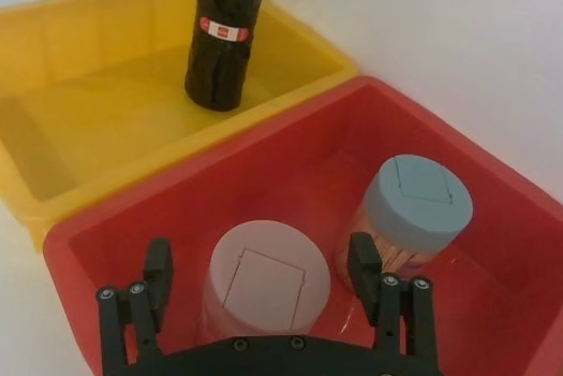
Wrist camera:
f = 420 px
Does a 20mm opening suffice to grasp the grey-blue lid at column 416, row 200 across its width?
=> No.
Please tell me the depth of the pink-lidded jar at column 267, row 278 as seen from the camera. Give it in mm.
=> 160mm.
